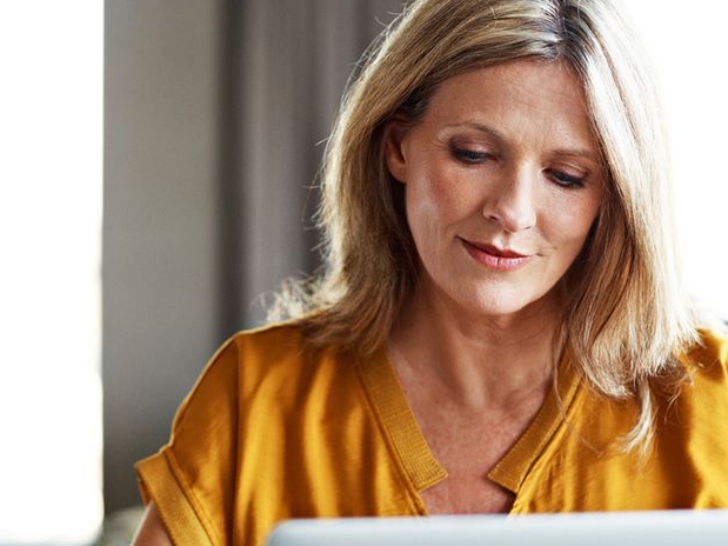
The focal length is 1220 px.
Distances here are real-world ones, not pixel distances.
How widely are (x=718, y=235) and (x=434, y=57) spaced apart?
3.71 metres

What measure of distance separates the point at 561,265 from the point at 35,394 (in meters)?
4.24

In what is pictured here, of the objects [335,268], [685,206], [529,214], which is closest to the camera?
[529,214]

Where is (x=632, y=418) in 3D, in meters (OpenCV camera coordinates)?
(0.28, 0.15, 1.30)

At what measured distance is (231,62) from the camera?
522cm

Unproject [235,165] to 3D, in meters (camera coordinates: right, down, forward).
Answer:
(-0.55, -0.46, 5.20)

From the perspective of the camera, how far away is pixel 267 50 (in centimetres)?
512

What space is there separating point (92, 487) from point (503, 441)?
4.14 metres

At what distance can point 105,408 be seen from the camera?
16.8 feet

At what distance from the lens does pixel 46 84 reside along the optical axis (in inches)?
206

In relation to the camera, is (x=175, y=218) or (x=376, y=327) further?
(x=175, y=218)

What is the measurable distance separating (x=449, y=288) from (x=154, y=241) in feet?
13.4

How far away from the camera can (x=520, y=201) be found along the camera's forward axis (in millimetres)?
1201

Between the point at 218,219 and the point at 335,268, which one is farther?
the point at 218,219

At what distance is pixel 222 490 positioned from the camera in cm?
127

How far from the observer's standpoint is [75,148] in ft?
17.2

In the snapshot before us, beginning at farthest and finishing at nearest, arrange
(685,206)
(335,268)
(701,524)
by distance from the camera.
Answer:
1. (685,206)
2. (335,268)
3. (701,524)

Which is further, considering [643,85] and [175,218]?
[175,218]

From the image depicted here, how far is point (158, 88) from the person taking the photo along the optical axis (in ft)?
17.1

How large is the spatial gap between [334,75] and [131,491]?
1.94 m

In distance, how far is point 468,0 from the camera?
1.24 metres

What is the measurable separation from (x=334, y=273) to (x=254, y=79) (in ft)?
12.3

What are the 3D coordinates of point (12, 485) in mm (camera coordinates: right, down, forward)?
(-1499, 905, 5144)
